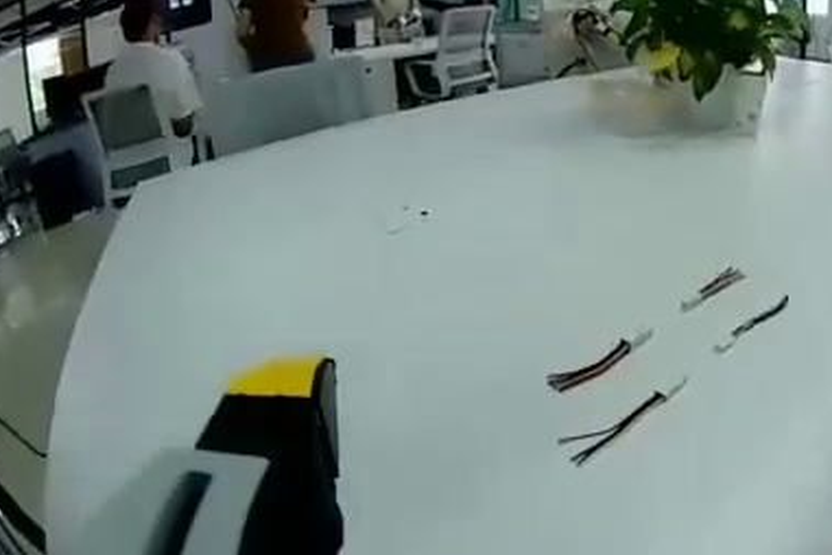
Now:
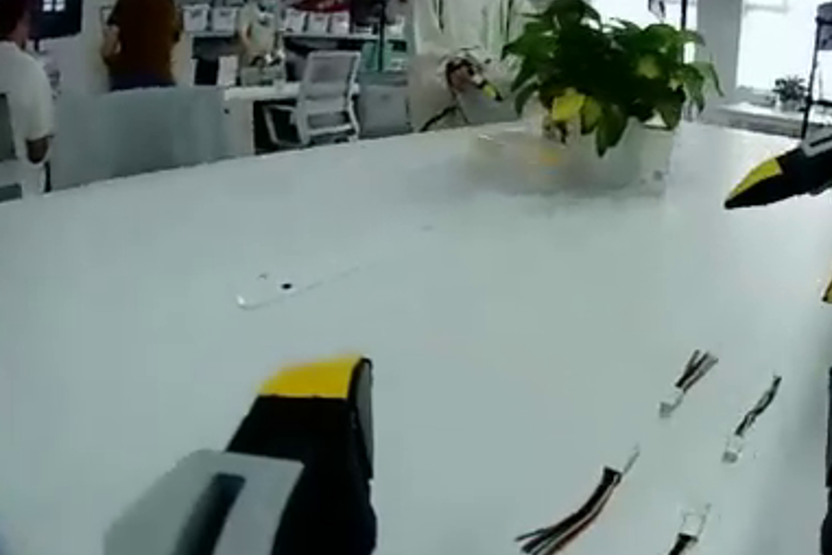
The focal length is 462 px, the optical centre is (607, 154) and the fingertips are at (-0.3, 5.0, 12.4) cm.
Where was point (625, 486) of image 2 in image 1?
[633, 355]
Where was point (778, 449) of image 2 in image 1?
[764, 350]
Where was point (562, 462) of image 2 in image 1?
[594, 334]
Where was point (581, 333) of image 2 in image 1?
[644, 248]
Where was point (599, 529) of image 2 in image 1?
[603, 380]
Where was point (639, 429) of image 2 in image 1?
[656, 317]
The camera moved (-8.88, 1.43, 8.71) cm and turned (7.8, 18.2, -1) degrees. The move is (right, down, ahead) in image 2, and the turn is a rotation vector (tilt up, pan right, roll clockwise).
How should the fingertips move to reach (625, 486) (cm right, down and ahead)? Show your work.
Match in image 1: (633, 355)
Lens distortion: large, but it has little effect on this depth
Corrected for the turn = (633, 355) rotated by (-7.8, -18.2, 1) degrees = (475, 444)
Shift in x = 475 − 625 = -150 px
Pixels from centre = 475 − 607 = -132 px
Depth = (focal length × move right − pixels from centre × move ahead) ÷ shift = (462 × (-8.88) − (-132) × 8.71) ÷ (-150) = (-4102.56 − (-1149.72)) ÷ (-150) = -2952.84 ÷ (-150) = 19.7 cm
Right of the camera ≈ 0.9 cm
Down from the camera ≈ 17.4 cm
Offset = (right, down, depth) − fingertips = (0.9, 17.4, 19.7) − (-0.3, 5.0, 12.4) = (1.2, 12.4, 7.3) cm
Would the fingertips close on that exact spot? no
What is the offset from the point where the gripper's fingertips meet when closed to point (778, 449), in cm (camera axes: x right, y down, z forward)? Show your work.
Match in image 1: (764, 350)
Lens distortion: too large to triangulate
Depth by eye ≈ 22.1 cm
Right of the camera ≈ 10.2 cm
Down from the camera ≈ 17.6 cm
Offset = (right, down, depth) − fingertips = (10.2, 17.6, 22.1) − (-0.3, 5.0, 12.4) = (10.5, 12.6, 9.7) cm
Would the fingertips close on that exact spot? no
